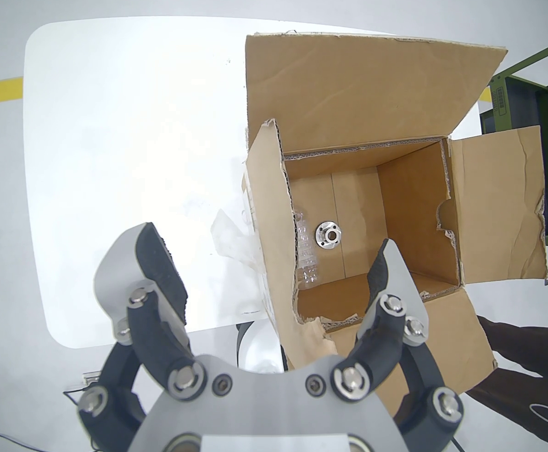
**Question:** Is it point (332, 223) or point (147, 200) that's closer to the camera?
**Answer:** point (147, 200)

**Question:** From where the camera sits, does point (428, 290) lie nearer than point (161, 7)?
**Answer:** yes

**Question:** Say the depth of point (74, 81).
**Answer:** 0.357 m

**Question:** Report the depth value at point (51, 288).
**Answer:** 0.351 m

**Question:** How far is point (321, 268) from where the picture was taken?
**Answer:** 0.447 m

